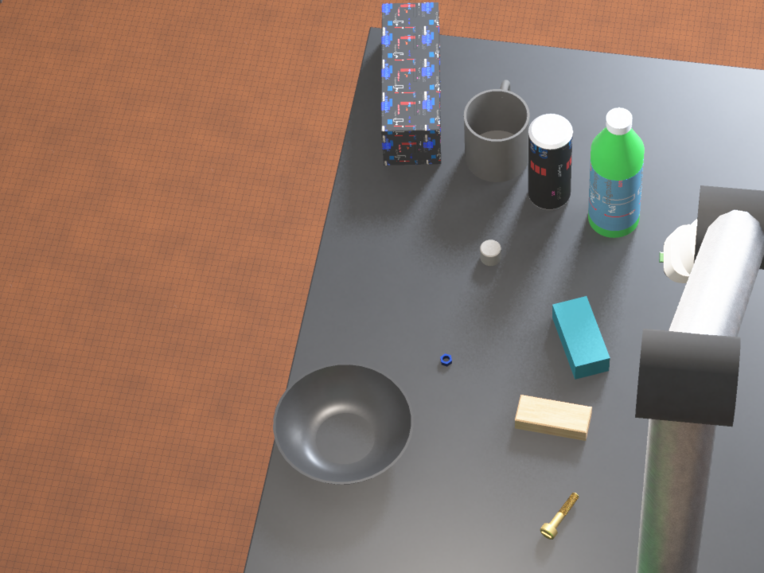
Comparing the mug near (496, 134) with point (195, 426), the nearer to the camera is the mug near (496, 134).
Comparing point (299, 422) with point (362, 41), the nearer to the camera is point (299, 422).
The Euclidean distance from the mug near (496, 134) to the block near (580, 337) measures 0.34 m.
